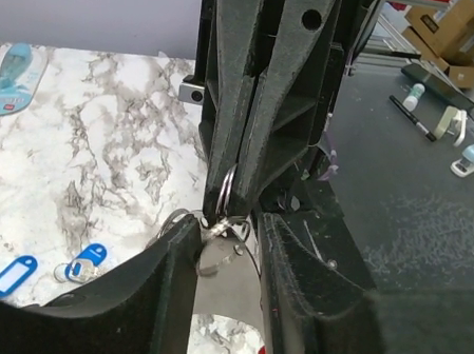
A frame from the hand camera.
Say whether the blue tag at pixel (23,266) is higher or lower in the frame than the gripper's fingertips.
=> Lower.
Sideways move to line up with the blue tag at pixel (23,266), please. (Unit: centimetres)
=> 20.9 centimetres to the left.
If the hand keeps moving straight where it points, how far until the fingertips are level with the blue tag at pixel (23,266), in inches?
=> 4.1 inches.
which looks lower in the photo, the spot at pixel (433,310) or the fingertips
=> The spot at pixel (433,310).
